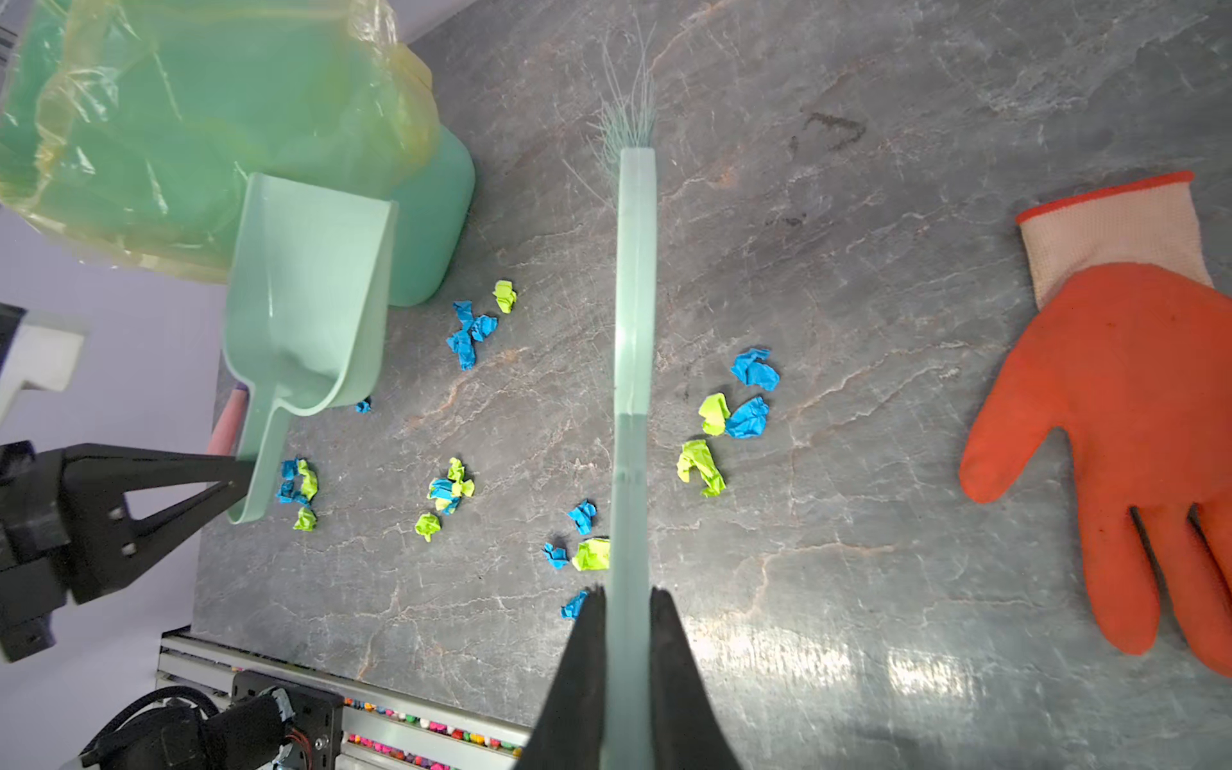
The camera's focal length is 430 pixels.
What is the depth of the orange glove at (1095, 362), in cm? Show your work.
Actual size ~ 20.6 cm
Endpoints: (1095, 194), (1095, 619)
Apparent size = 619 - 194 = 425 px
Distance = focal length * actual size / apparent size = 430 * 20.6 / 425 = 20.8 cm
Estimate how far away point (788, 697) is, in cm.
27.7
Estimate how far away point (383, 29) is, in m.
0.31
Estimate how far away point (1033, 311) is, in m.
0.25
